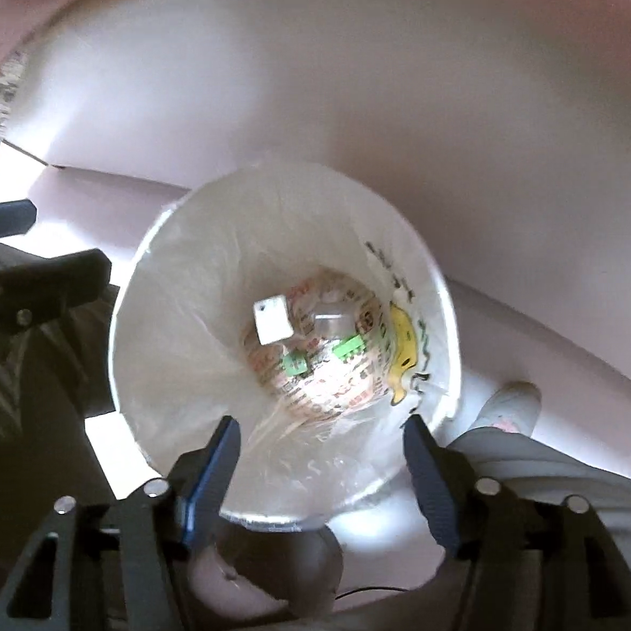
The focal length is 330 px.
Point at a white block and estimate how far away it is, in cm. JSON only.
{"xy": [273, 319], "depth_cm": 36.1}
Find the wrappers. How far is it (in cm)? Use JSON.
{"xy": [324, 388], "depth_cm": 46.2}
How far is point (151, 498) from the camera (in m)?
0.067
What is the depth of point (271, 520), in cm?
19.0
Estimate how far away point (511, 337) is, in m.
0.422
